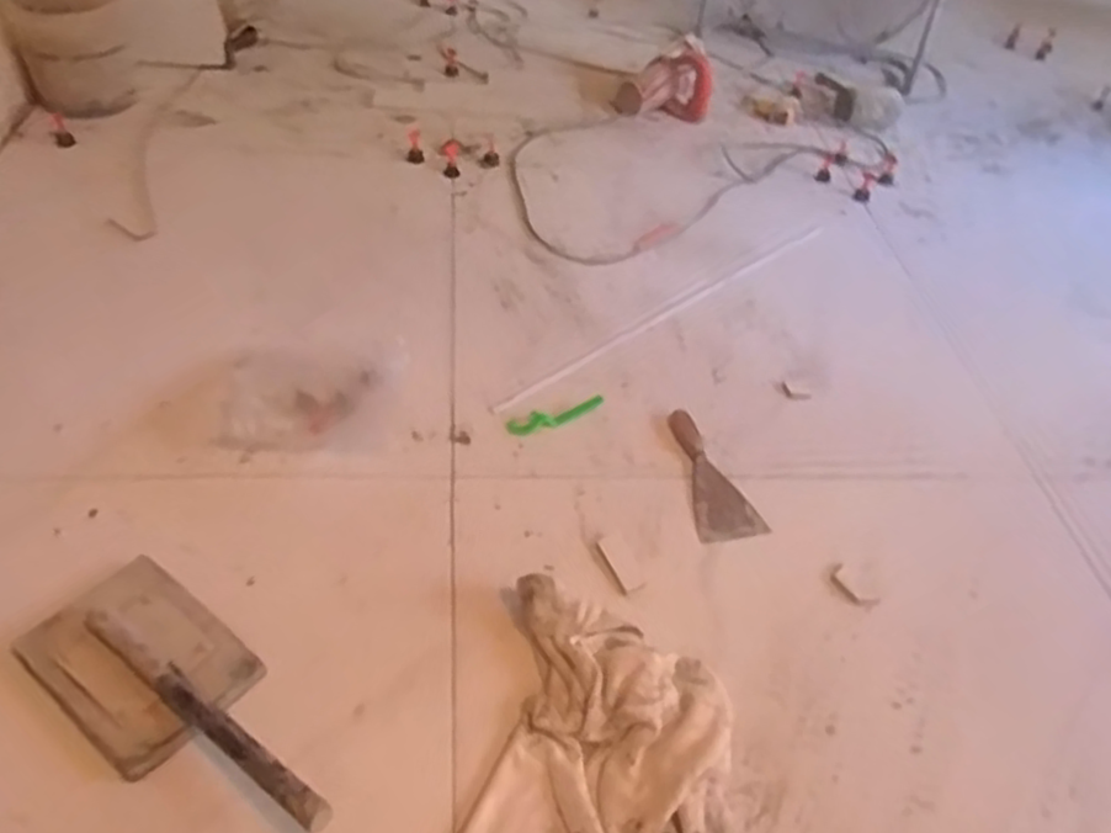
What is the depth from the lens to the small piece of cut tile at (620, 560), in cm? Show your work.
Edges: (606, 534), (638, 589)
Actual span across the line of sight: about 7.5 cm
Apparent span = sqrt((638 - 606)^2 + (589 - 534)^2) = 64 px
Focal length: about 870 px
Depth = focal length * actual span / apparent span = 870 * 7.5 / 64 = 102.0 cm
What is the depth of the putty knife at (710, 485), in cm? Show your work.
Edges: (669, 414), (755, 535)
Actual span across the line of sight: about 19.4 cm
Apparent span = sqrt((755 - 669)^2 + (535 - 414)^2) = 148 px
Depth = focal length * actual span / apparent span = 870 * 19.4 / 148 = 114.0 cm
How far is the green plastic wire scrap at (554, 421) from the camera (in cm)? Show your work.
Edges: (506, 427), (602, 402)
Actual span across the line of sight: about 13.5 cm
Apparent span = sqrt((602 - 506)^2 + (427 - 402)^2) = 99 px
Depth = focal length * actual span / apparent span = 870 * 13.5 / 99 = 118.6 cm
